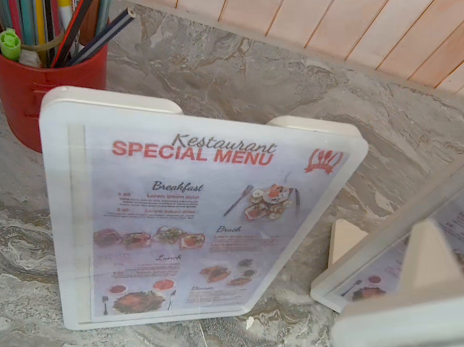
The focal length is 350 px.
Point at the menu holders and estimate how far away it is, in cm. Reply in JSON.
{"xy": [192, 222], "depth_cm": 21.7}
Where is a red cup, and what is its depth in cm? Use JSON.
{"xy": [23, 93], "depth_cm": 26.6}
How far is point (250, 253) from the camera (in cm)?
25.9
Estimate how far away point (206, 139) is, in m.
0.169
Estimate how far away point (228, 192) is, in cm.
20.2
